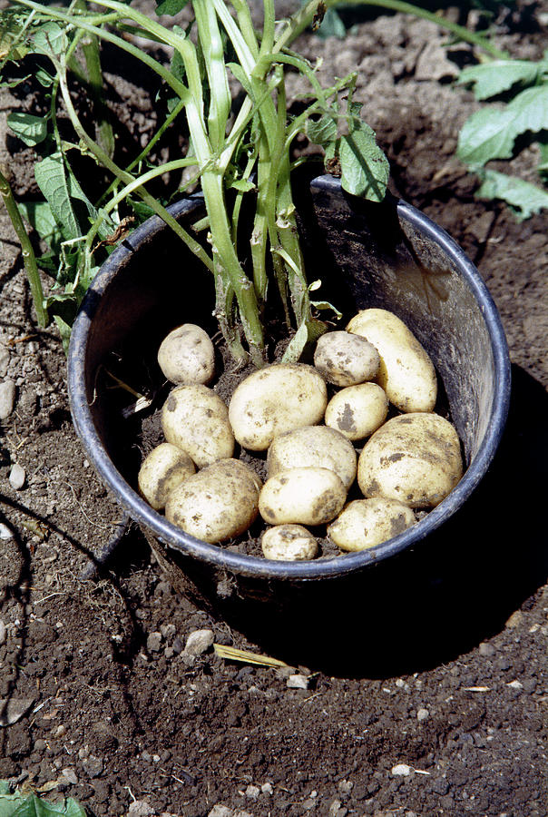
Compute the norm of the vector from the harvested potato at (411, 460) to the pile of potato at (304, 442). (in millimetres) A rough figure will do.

74 mm

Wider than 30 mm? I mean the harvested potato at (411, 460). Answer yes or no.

Yes

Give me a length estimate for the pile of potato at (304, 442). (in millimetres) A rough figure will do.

219 mm

